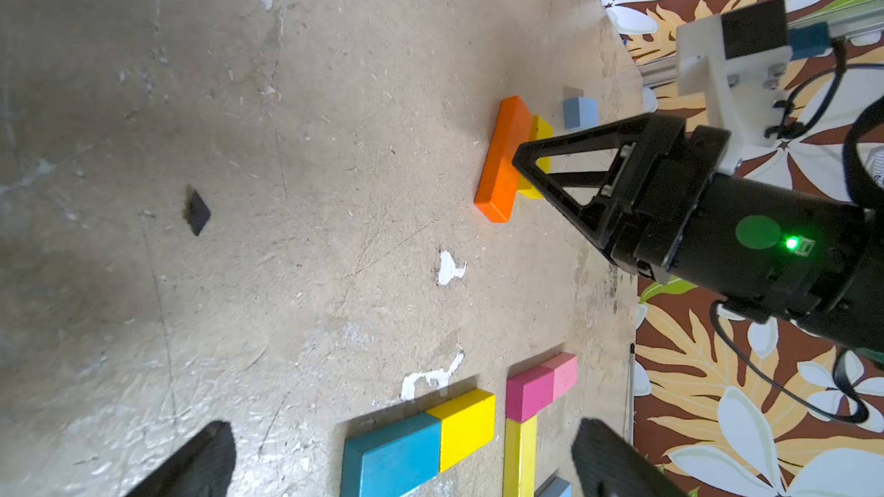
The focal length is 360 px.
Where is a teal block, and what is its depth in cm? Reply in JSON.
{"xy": [391, 458], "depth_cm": 18.0}
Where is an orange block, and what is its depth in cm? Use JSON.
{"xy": [500, 176], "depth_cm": 25.5}
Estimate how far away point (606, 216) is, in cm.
18.1
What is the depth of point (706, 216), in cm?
17.3
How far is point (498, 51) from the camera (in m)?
0.28
